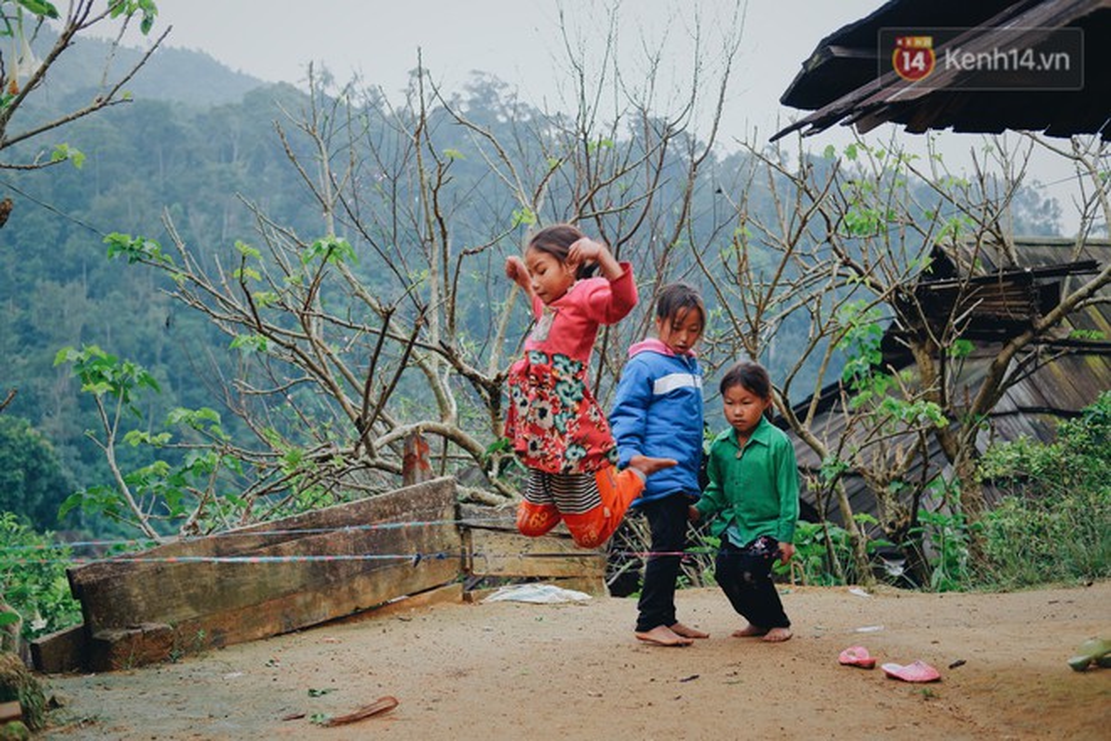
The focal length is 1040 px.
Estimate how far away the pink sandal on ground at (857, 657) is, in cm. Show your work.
Edges: (838, 655), (876, 660)
True span ≈ 15.8 cm
Span in the image = sqrt((876 - 838)^2 + (660 - 655)^2) = 38 px
Distance = focal length * true span / span in the image = 1040 * 15.8 / 38 = 432.4 cm
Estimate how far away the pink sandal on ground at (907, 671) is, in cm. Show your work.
Edges: (883, 672), (940, 672)
True span ≈ 22.2 cm
Span in the image = 940 - 883 = 57 px
Distance = focal length * true span / span in the image = 1040 * 22.2 / 57 = 405.1 cm
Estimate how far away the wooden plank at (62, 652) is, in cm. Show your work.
Edges: (29, 647), (88, 647)
True span ≈ 28.6 cm
Span in the image = 88 - 29 = 59 px
Distance = focal length * true span / span in the image = 1040 * 28.6 / 59 = 504.1 cm
